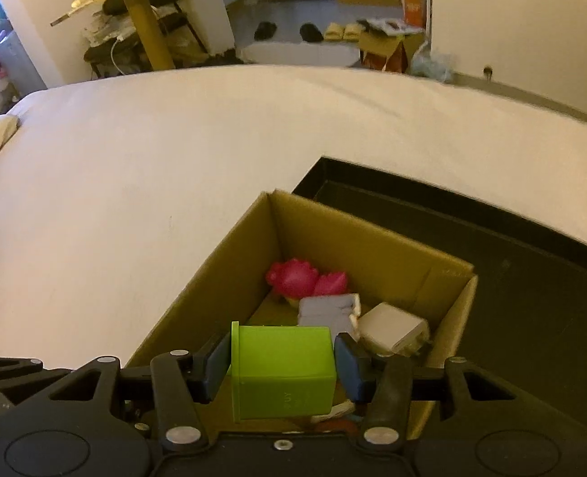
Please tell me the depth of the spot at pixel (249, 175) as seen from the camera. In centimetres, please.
About 40.9 cm from the camera.
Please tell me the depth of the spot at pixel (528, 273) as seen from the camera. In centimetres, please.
About 27.4 cm from the camera.
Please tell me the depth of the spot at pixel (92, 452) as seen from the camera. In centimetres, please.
About 4.3 cm from the camera.
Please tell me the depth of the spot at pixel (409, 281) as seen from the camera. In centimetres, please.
About 22.5 cm from the camera.
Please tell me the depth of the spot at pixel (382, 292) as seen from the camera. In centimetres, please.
About 24.8 cm from the camera.
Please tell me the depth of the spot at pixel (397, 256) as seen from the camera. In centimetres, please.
About 21.6 cm from the camera.
